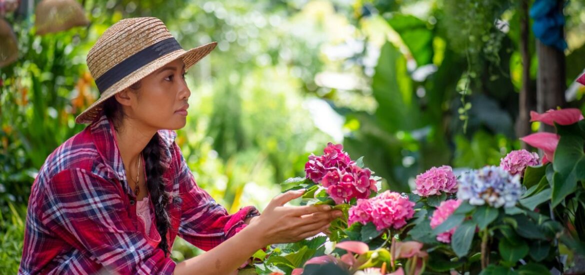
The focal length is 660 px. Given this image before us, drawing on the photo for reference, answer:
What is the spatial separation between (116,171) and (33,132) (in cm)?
205

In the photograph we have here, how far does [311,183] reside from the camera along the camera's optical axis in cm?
174

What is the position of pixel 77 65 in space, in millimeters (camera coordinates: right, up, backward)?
(-1580, 530, -4836)

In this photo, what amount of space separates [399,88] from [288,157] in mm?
1225

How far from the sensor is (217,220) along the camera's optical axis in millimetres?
2203

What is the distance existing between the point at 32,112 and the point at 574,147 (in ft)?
11.9

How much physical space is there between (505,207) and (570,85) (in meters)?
3.41

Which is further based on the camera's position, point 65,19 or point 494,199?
point 65,19

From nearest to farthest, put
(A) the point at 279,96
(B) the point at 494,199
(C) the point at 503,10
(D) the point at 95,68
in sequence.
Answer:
(B) the point at 494,199, (D) the point at 95,68, (C) the point at 503,10, (A) the point at 279,96

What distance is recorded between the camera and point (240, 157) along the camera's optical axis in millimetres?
5668

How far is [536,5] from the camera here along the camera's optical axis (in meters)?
2.78

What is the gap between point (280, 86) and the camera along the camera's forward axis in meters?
6.42

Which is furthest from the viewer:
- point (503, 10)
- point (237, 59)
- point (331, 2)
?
point (331, 2)

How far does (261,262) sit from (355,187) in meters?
0.48

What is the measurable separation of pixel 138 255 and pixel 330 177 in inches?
22.5

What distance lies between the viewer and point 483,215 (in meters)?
1.26

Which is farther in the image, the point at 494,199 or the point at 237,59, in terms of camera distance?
the point at 237,59

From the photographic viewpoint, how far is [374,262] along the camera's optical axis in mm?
1396

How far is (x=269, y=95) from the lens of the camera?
623 centimetres

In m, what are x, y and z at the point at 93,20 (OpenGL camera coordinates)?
(-1.56, 0.92, -5.17)

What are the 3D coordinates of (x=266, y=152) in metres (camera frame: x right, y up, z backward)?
(-0.22, -0.13, -5.67)

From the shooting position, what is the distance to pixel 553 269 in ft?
5.66
